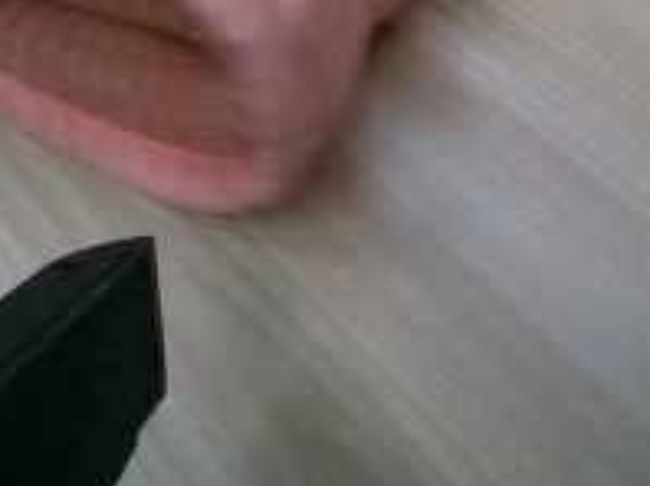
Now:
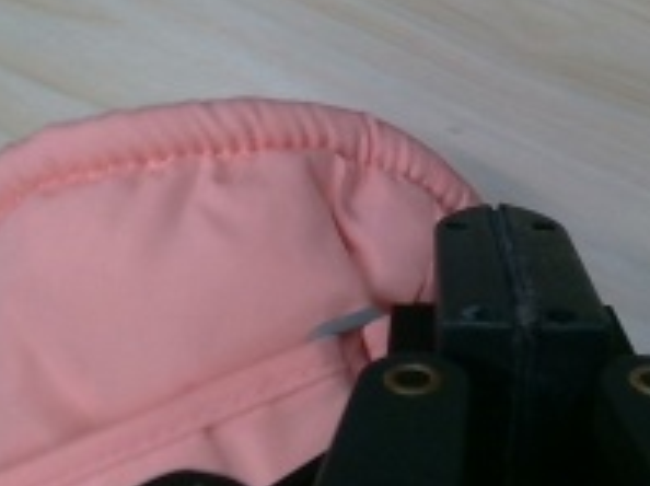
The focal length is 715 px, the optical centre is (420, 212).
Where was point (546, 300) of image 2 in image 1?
on the gripper
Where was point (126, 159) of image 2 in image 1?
out of view
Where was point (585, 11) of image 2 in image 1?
out of view
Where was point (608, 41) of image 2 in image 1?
out of view
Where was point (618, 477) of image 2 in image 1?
on the gripper
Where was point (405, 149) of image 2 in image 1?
out of view
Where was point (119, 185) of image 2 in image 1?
out of view
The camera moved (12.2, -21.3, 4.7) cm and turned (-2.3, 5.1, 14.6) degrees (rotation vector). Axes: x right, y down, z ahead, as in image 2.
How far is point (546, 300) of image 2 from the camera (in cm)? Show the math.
In image 1: it moves with the camera, so can't triangulate
Depth by eye: about 8.2 cm
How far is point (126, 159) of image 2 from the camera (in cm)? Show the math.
In image 1: out of view, so can't triangulate
Depth by eye: about 13.2 cm
